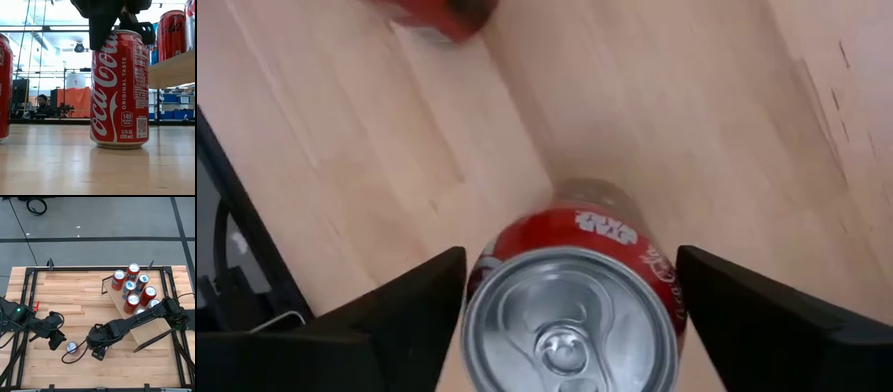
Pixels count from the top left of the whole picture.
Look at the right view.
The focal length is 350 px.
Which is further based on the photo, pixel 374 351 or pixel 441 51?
pixel 441 51

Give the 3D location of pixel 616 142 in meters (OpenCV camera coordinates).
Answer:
(0.041, -0.031, 0.195)

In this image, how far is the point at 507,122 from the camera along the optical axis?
203mm

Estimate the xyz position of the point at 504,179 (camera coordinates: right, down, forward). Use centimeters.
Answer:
(-2.1, -1.2, 20.8)

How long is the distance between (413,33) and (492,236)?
5.01 inches

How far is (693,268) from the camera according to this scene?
9.6cm

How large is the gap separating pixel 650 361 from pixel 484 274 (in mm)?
44

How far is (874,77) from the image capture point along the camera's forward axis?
170mm

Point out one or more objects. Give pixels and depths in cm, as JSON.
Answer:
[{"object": "red can", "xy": [571, 295], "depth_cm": 8.3}]

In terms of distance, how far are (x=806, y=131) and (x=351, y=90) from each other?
257 millimetres

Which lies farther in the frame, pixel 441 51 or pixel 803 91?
pixel 441 51

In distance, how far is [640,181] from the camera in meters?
0.196

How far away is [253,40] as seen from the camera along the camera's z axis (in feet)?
0.726

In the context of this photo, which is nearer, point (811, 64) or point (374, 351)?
point (374, 351)

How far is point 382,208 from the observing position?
0.225 metres

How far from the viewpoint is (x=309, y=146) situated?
227mm

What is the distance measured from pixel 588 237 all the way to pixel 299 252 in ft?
0.780

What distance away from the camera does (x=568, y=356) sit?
0.272 feet
